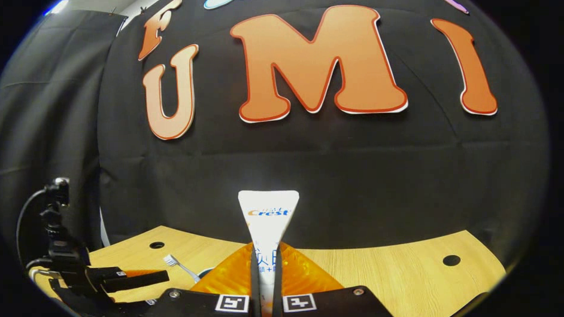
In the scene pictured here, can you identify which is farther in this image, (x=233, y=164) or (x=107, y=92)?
(x=107, y=92)

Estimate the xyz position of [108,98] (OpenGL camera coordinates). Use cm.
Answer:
(-74.3, 30.3, -53.1)

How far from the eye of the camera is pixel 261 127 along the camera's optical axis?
414mm

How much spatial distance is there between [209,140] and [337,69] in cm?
36.0

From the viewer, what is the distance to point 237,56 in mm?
400

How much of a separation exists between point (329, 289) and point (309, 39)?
0.451 metres

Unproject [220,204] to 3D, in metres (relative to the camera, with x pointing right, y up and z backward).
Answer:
(-0.169, -0.144, -0.495)

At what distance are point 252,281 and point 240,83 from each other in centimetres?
43.5

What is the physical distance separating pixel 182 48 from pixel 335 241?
77.2 centimetres

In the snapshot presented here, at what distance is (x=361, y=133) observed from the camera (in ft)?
1.148

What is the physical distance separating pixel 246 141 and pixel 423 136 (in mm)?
386

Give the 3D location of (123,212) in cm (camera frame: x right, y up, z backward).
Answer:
(-65.7, -26.0, -56.9)

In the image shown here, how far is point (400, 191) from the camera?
347 millimetres

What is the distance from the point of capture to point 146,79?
53.1cm

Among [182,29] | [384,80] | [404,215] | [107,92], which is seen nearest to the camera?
[384,80]

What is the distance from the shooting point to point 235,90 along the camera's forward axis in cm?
41.8

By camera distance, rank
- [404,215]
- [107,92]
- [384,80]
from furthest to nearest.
[107,92]
[404,215]
[384,80]

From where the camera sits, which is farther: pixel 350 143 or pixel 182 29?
pixel 182 29

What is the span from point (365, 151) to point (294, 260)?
0.305 m

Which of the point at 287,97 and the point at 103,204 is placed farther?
the point at 103,204

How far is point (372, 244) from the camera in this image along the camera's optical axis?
0.393 metres

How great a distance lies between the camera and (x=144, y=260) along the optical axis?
0.364m

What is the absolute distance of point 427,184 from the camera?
0.322 metres
